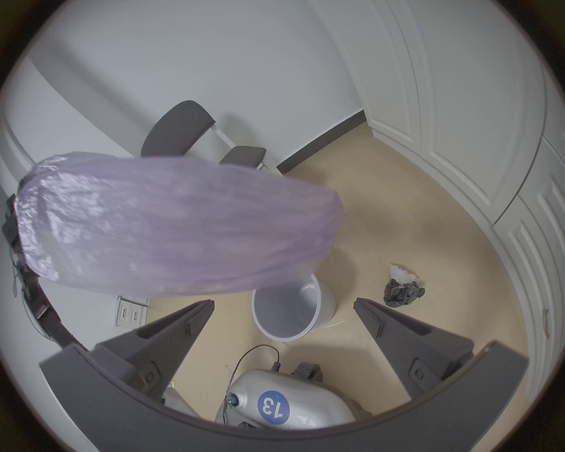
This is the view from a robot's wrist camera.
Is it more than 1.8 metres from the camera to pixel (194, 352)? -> no
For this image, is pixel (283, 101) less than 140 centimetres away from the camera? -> yes
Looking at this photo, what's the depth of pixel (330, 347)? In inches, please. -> about 17.5 inches
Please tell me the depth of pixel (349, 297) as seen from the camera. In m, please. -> about 0.501 metres
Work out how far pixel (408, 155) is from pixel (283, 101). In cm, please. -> about 73.3 centimetres
